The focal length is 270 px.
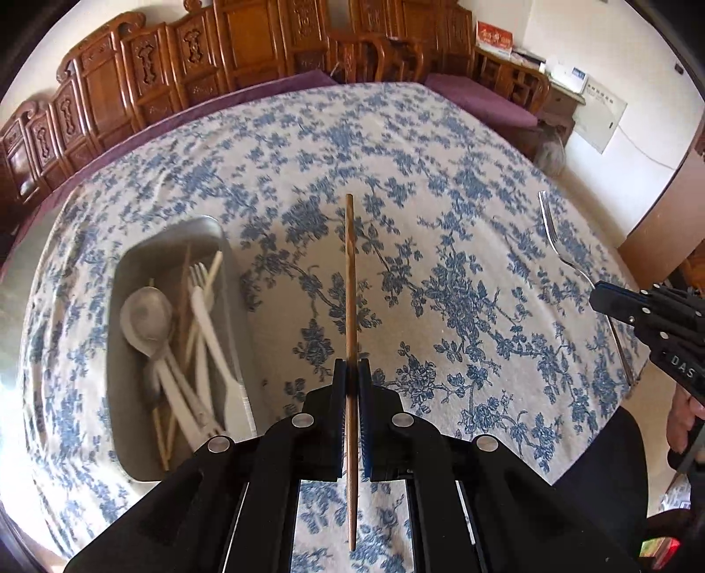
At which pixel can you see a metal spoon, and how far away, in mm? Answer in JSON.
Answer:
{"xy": [147, 319], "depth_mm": 191}

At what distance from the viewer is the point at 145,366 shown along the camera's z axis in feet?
0.623

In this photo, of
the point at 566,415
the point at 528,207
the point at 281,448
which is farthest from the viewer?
the point at 528,207

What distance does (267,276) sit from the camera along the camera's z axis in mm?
246

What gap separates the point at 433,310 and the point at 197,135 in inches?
21.27

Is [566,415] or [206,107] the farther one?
[206,107]

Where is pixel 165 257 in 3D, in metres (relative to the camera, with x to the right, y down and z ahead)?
(-0.186, -0.042, 0.223)

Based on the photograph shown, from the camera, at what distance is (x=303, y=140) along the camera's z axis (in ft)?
1.199

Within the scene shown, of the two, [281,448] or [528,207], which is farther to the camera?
[528,207]

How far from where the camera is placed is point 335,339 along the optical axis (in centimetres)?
21.7

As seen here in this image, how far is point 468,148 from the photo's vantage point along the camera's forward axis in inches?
14.76

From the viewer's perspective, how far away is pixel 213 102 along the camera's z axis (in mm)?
764

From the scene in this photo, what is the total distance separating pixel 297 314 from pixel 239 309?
0.050m

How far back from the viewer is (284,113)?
16.64 inches

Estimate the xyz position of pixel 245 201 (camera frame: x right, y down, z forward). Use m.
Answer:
(-0.130, -0.120, 0.297)

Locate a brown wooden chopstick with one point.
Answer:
[350,282]

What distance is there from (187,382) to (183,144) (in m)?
0.470

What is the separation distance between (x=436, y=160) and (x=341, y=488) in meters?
0.411

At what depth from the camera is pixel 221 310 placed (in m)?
0.226

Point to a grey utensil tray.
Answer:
(229, 335)
